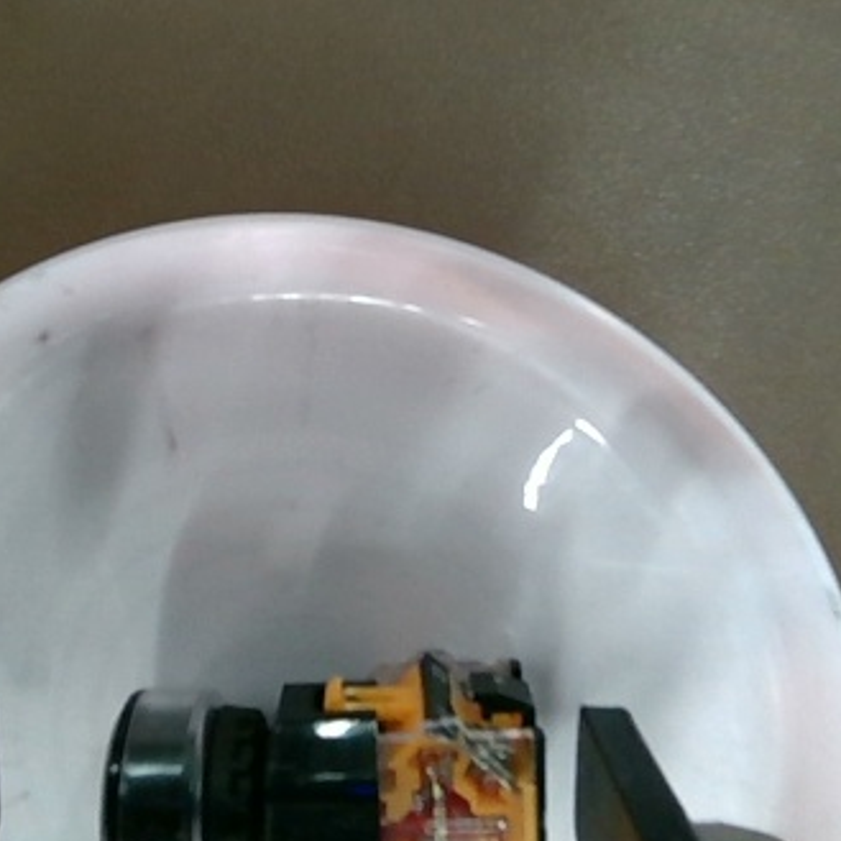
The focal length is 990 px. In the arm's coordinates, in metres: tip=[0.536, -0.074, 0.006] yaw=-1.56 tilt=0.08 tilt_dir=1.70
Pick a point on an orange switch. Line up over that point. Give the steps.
Orange switch: pixel (356, 809)
Going straight down, the gripper lands at: (296, 729)
Gap right in the picture ≈ 0.011 m
Gap up in the picture ≈ -0.003 m
Picture right, in the arm's axes = (cos(yaw), sin(yaw)) = (cos(-1.56), sin(-1.56)) = (0.011, -1.000)
Picture up, in the arm's axes = (-sin(yaw), cos(yaw)) = (1.000, 0.011)
Move = gap right × picture right + gap up × picture up = 0.011 × (0.011, -1.000) + (-0.003) × (1.000, 0.011) = (-0.003, -0.011) m
Target = tip + move = (0.536, -0.074) + (-0.003, -0.011) = (0.533, -0.085) m
Length of the move = √((-0.003)² + (-0.011)²) = 0.011 m
Lined up already (within 0.02 m)? 0.011 < 0.02, so yes
